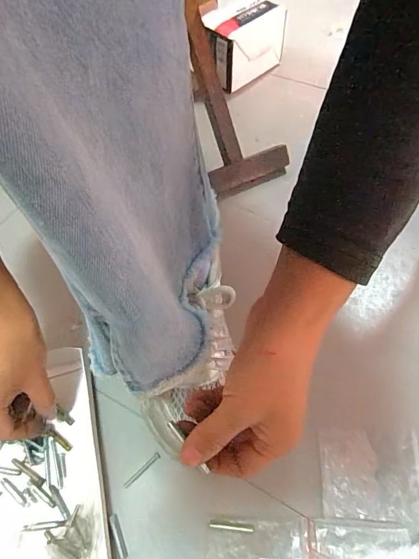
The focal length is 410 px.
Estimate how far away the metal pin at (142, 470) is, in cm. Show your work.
Endpoints: (124, 488), (159, 453)
True span ≈ 4.3 cm
Apparent span = √((159 − 124)² + (488 − 453)²) = 49 px
Depth = focal length × true span ÷ apparent span = 410 × 4.3 ÷ 49 = 36.0 cm
